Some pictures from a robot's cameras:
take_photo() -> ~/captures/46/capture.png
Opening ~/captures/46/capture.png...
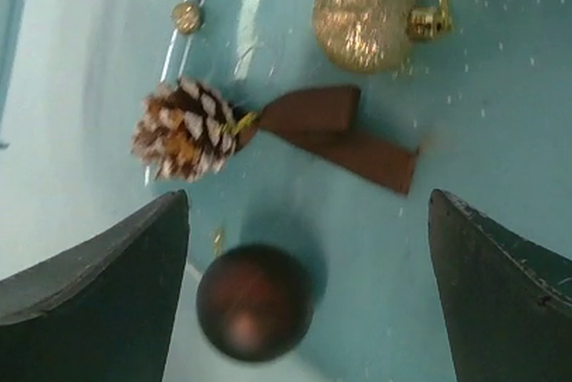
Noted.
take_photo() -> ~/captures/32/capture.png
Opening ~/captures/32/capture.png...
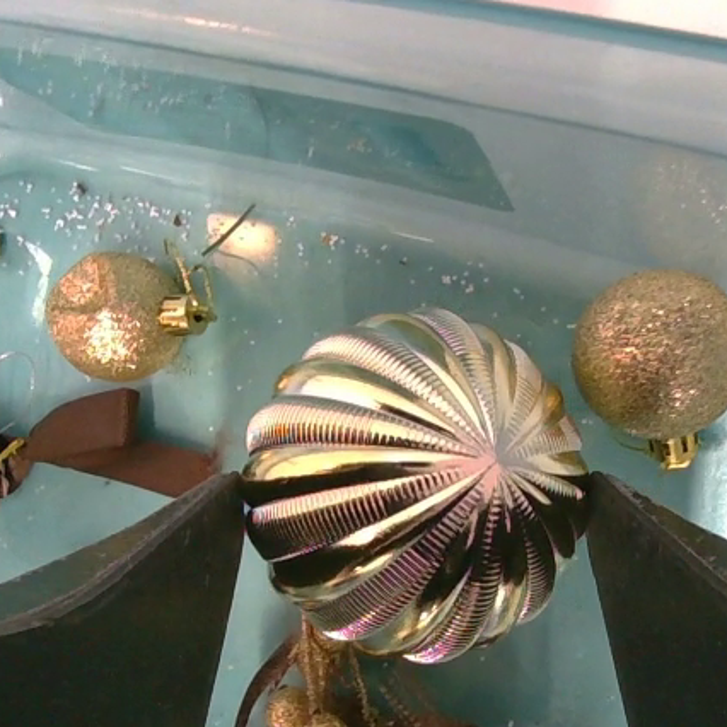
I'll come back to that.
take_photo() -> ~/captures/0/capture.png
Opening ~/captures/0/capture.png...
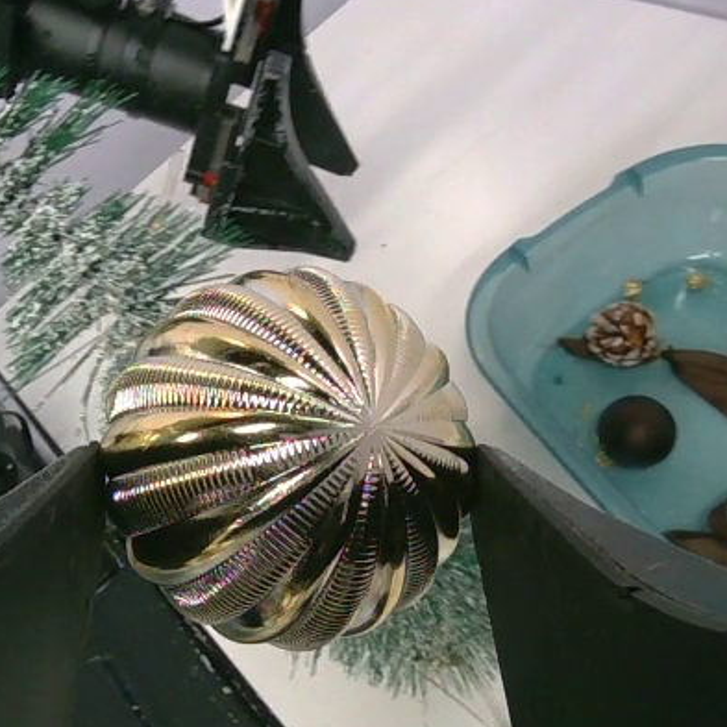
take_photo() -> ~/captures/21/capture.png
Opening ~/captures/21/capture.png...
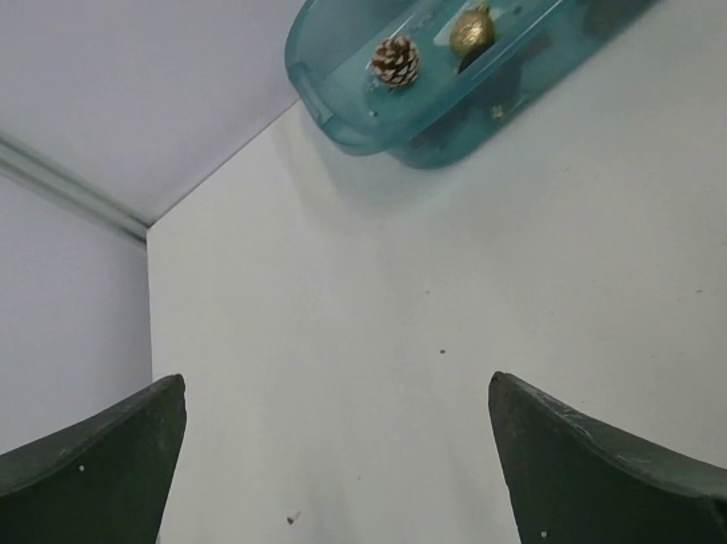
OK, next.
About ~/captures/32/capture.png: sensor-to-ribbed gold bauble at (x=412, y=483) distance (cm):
11.9
